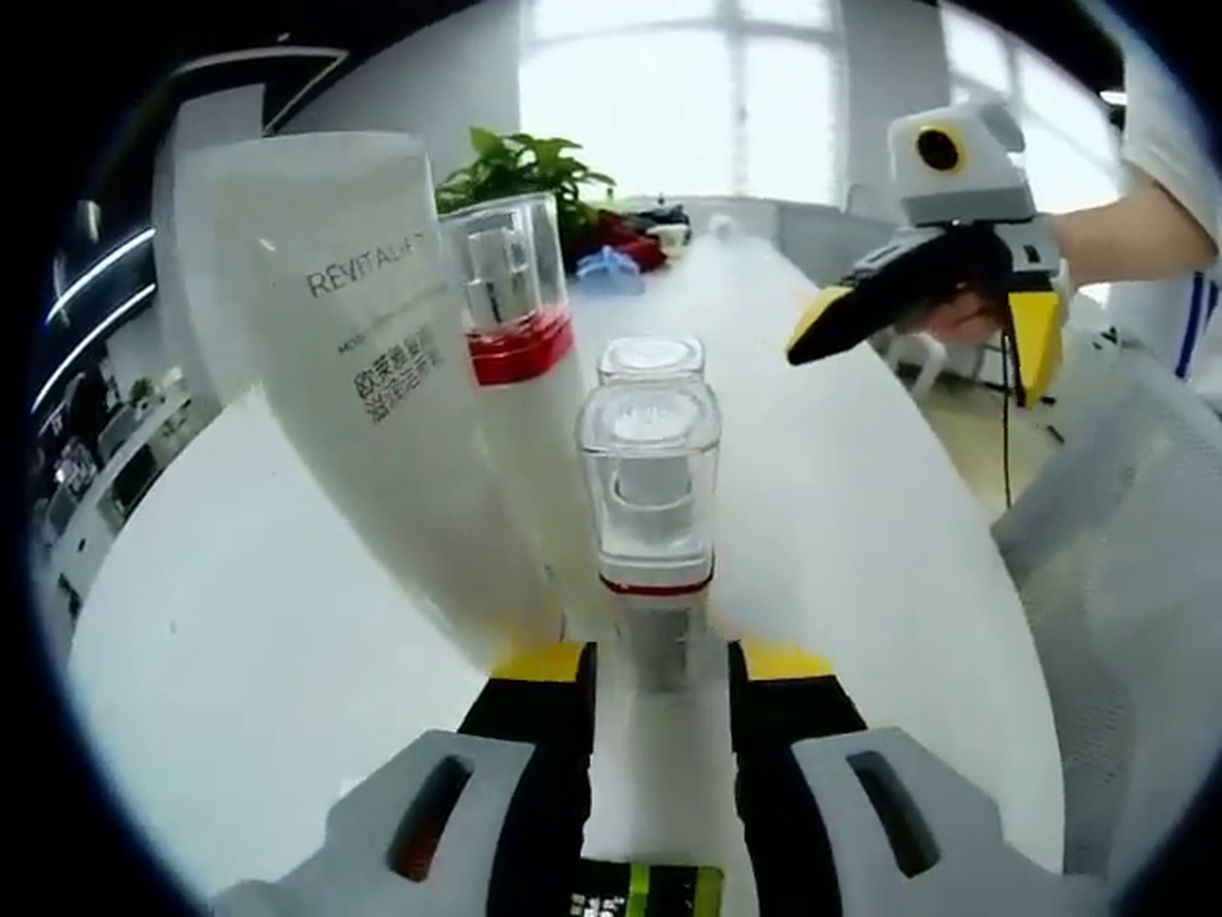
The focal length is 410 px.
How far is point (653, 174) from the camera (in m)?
1.656
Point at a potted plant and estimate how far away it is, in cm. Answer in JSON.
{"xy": [516, 163], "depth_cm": 60.9}
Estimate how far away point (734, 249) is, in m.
1.061
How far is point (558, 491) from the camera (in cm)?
12.0
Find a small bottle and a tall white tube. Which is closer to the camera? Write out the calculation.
Small bottle: pixel (646, 434), depth: about 7.4 cm
Tall white tube: pixel (388, 306), depth: about 5.3 cm
Comparison: 5.3 < 7.4
Closer to the camera: tall white tube
